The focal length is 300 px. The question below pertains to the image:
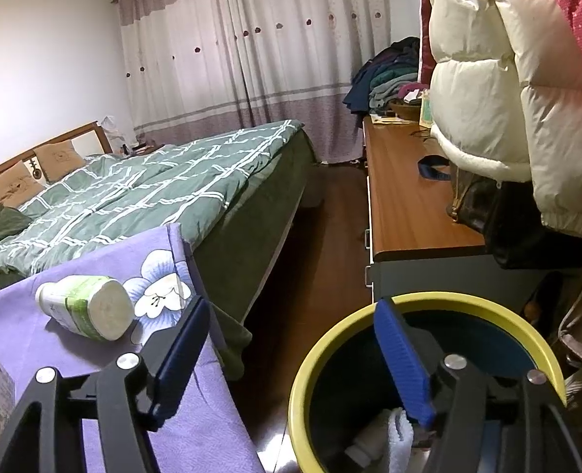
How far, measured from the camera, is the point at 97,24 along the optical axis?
2225 mm

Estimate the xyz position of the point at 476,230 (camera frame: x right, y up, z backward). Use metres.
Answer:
(0.395, 0.009, -0.557)

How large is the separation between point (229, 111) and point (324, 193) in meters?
1.361

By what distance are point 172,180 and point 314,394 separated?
128.8 centimetres

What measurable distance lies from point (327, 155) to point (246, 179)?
5.817 ft

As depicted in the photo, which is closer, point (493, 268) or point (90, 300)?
point (90, 300)

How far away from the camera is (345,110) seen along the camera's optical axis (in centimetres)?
256.3

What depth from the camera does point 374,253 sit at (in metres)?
0.592

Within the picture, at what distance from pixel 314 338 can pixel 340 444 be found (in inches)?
34.77

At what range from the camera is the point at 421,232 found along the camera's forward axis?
1.979ft

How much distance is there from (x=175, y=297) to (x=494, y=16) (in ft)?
1.333

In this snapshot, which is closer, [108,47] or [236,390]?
[236,390]

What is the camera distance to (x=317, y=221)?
78.82 inches

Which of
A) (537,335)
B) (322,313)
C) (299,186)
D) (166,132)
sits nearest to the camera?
(537,335)

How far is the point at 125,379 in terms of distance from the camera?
0.215 feet

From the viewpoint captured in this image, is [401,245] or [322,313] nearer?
[401,245]

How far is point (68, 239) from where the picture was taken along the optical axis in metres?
0.922

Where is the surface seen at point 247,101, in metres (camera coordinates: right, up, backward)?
(-0.429, 1.334, -2.762)

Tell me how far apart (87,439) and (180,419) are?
8.2cm

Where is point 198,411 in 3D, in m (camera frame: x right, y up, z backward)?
(-0.060, -0.114, -0.166)

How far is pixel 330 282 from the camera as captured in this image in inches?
57.38

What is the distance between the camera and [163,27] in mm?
2463

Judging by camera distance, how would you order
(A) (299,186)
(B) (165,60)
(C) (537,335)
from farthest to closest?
(B) (165,60)
(A) (299,186)
(C) (537,335)
